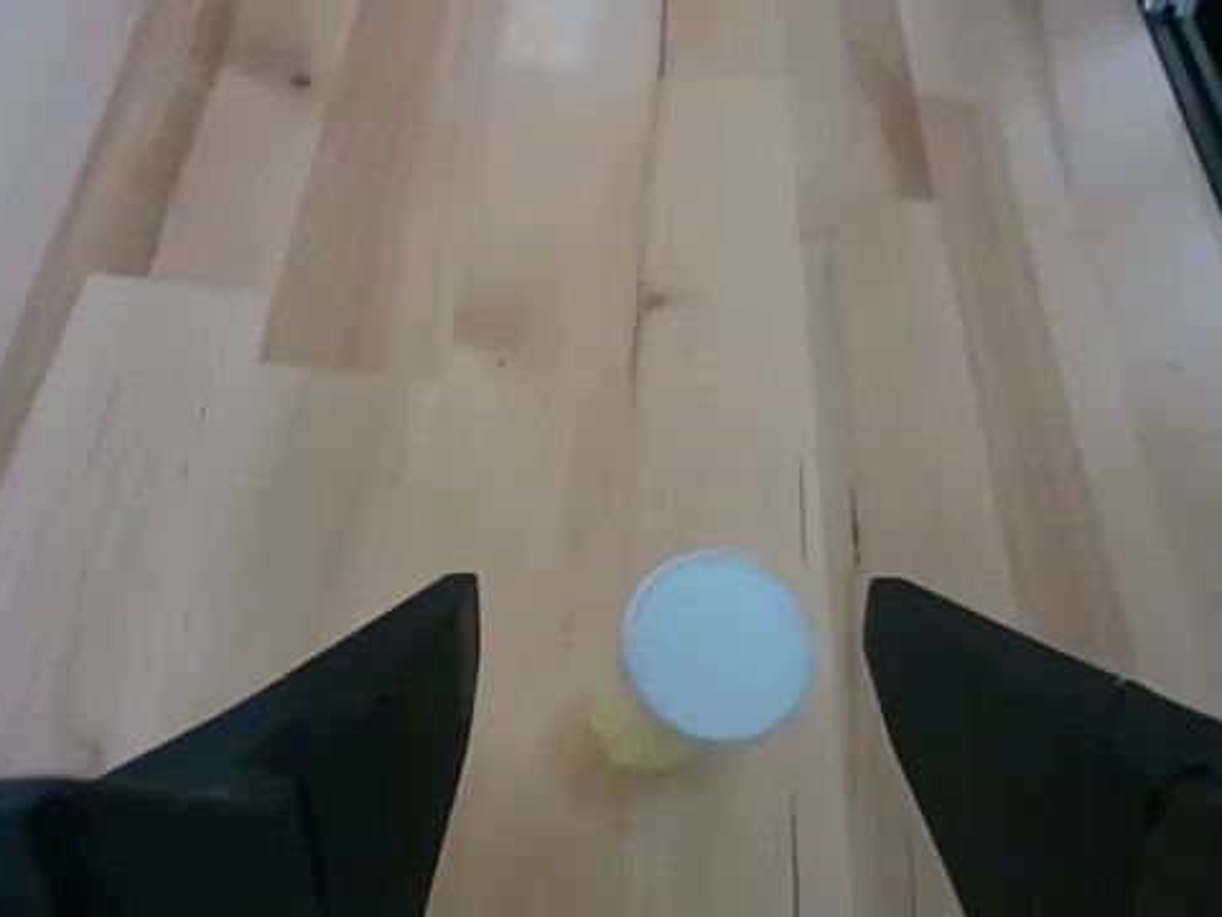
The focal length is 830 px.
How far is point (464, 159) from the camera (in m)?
0.224
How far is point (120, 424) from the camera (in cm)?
17.6
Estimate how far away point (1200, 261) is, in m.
0.246
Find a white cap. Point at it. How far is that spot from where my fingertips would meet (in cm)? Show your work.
Where the fingertips would meet: at (679, 610), depth: about 11.0 cm
White cap: at (716, 645), depth: about 11.1 cm
Ahead = object depth - fingertip depth = 11.1 - 11.0 = 0.1 cm
Right of the fingertips: about 0.5 cm
Down from the fingertips: about 0.5 cm
Total distance = sqrt(ahead^2 + right^2 + down^2) = sqrt(0.1^2 + 0.5^2 + 0.5^2) = 0.7 cm
